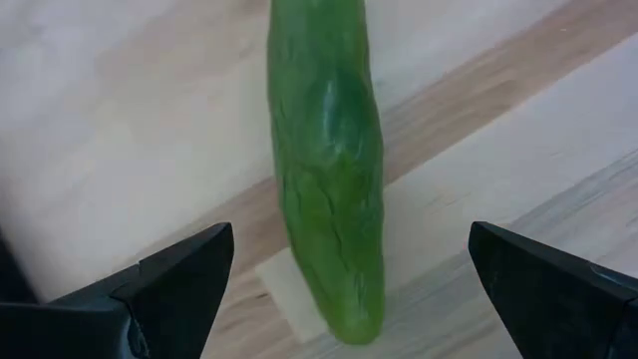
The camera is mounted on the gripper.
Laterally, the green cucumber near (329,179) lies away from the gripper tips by 0.7 centimetres to the left.
